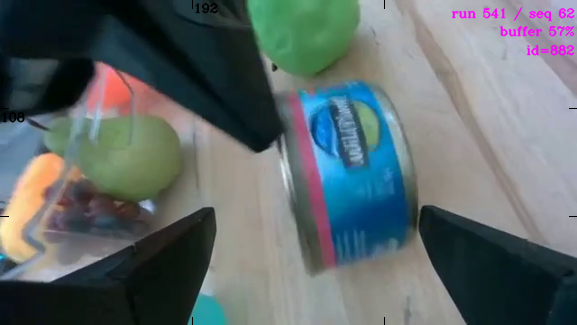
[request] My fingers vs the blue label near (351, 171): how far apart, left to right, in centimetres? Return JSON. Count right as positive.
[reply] {"right_cm": 1.1}
